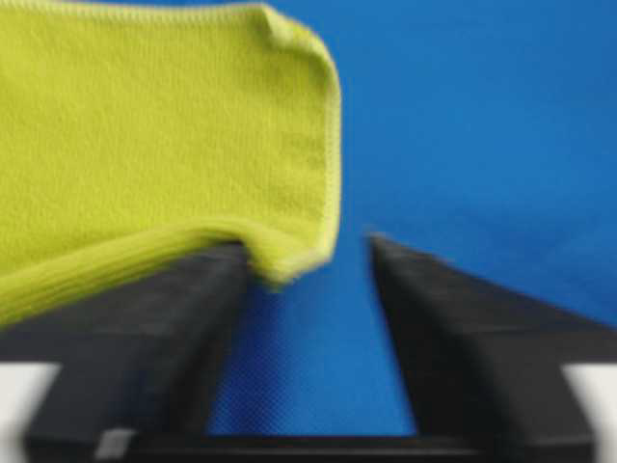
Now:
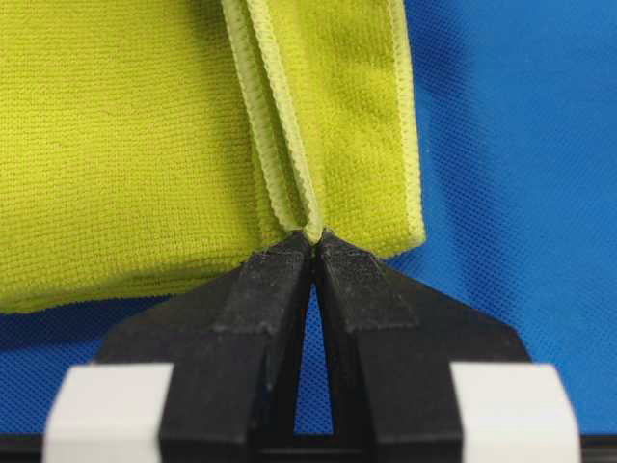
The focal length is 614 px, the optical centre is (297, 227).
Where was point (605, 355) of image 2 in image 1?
out of view
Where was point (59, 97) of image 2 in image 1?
out of view
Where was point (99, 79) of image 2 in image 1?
out of view
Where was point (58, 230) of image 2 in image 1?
out of view
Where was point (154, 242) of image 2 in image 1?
out of view
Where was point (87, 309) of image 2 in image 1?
out of view
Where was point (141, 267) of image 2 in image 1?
out of view
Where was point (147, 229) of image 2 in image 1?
out of view
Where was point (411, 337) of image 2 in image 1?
on the gripper
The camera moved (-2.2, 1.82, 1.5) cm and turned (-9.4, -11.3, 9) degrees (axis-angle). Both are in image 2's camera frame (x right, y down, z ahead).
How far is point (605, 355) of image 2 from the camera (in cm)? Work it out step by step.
Match in image 1: out of view, so can't triangulate
Depth ≈ 17.3 cm
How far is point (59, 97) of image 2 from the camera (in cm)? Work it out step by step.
Match in image 1: out of view, so can't triangulate
Depth ≈ 17.6 cm
